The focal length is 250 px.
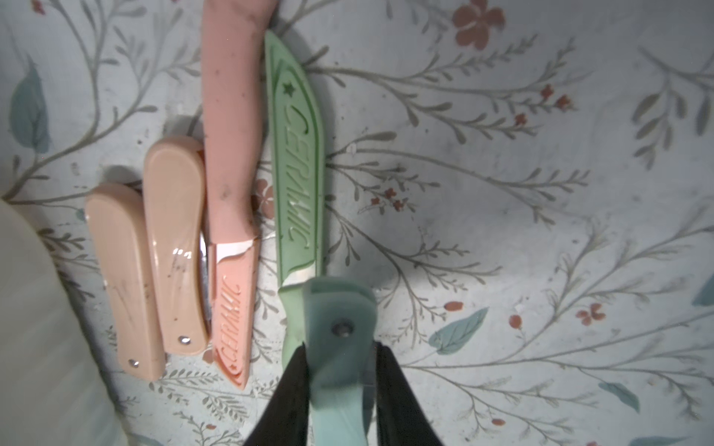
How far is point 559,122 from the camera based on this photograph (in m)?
0.087

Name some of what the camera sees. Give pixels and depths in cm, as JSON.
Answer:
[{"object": "mint folding knife", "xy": [335, 305], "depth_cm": 8.4}, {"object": "pink knife sheath", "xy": [231, 320], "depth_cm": 11.8}, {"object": "green knife sheath", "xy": [298, 166], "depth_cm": 9.1}]

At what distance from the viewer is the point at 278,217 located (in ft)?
0.319

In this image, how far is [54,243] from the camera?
0.114 metres

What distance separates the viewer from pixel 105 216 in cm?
9.6

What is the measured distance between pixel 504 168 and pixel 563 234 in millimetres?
39

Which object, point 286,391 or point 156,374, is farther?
point 156,374

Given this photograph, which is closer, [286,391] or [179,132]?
[286,391]

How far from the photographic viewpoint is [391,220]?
10.3 cm

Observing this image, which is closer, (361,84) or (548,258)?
(361,84)

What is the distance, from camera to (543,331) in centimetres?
12.1

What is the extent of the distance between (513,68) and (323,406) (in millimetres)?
129

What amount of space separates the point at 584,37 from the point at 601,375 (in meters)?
0.150

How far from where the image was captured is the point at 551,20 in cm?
7.7

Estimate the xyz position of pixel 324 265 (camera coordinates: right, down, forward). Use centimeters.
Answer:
(-0.9, 1.9, 11.2)

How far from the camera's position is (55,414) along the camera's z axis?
113mm

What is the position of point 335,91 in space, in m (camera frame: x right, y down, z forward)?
(-0.003, -0.041, 0.087)
